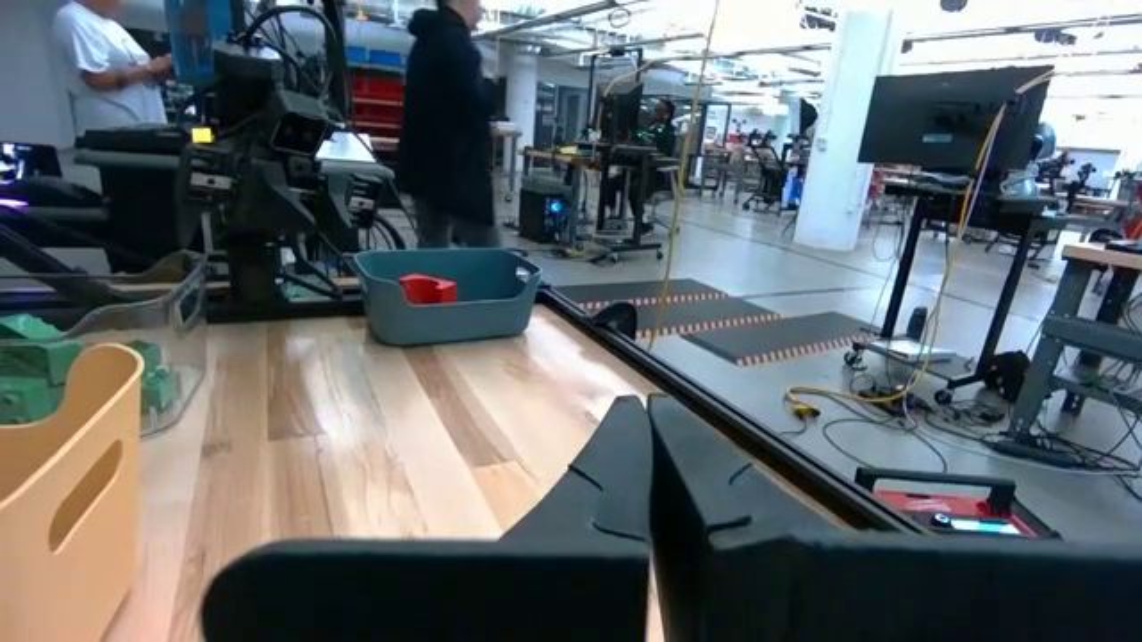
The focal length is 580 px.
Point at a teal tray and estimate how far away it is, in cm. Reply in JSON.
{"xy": [493, 275], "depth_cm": 79.9}
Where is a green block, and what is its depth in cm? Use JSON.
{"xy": [25, 395], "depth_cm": 41.8}
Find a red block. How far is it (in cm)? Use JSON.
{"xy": [430, 291], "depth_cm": 67.3}
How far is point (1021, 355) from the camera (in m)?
3.044
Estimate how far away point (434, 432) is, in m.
0.474
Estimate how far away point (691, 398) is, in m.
0.560
